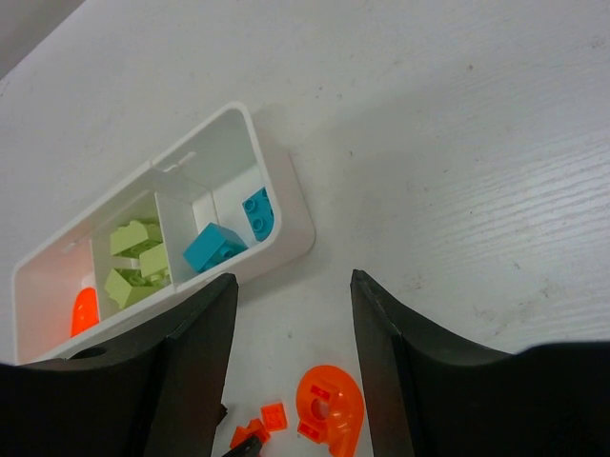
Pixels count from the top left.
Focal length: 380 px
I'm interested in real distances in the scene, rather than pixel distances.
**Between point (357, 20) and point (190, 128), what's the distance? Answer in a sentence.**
The distance separating point (357, 20) and point (190, 128) is roughly 16.9 centimeters.

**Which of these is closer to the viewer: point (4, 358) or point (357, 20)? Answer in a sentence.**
Checking point (4, 358) against point (357, 20), the one with less depth is point (357, 20).

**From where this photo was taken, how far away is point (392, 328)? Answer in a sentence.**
From where the picture was taken, point (392, 328) is about 8.7 centimeters away.

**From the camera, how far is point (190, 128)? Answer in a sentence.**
In this image, the depth of point (190, 128) is roughly 33.9 centimeters.

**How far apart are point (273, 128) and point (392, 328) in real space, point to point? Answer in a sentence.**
The distance of point (273, 128) from point (392, 328) is about 23.3 centimeters.

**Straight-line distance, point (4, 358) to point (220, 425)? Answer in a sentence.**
The direct distance between point (4, 358) and point (220, 425) works out to 34.3 centimeters.

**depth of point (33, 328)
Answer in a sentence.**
Point (33, 328) sits 33.0 centimeters from the camera.

